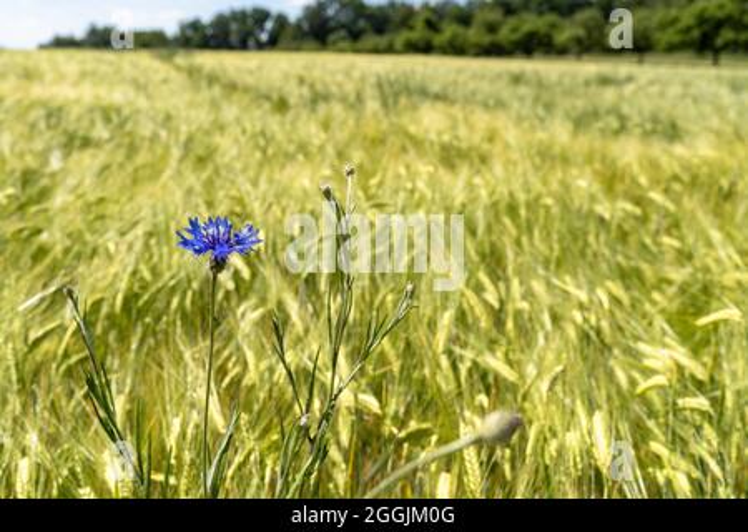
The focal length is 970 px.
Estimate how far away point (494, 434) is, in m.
0.396
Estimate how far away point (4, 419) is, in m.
0.626
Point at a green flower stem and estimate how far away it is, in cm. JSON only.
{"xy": [208, 383], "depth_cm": 42.3}
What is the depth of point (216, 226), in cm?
45.1
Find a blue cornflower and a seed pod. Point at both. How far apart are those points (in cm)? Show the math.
Blue cornflower: pixel (218, 240), depth ~ 44.9 cm
Seed pod: pixel (499, 428), depth ~ 39.9 cm
Gap in the image plane ~ 14.7 cm
Depth gap = 44.9 - 39.9 = 5.0 cm
Straight-line distance = sqrt(gap in the image plane**2 + depth gap**2) = sqrt(14.7**2 + 5.0**2) = 15.5 cm
